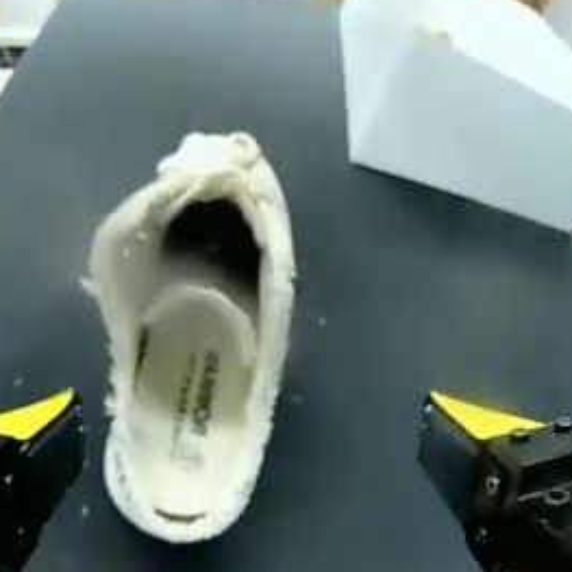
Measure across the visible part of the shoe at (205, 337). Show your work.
Real size: about 7.9 cm
Edge pixels: (107, 337), (288, 337)
Apparent size = 288 - 107 = 181 px
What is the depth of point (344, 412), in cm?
27.0
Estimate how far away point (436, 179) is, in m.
0.425
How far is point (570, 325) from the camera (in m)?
0.362
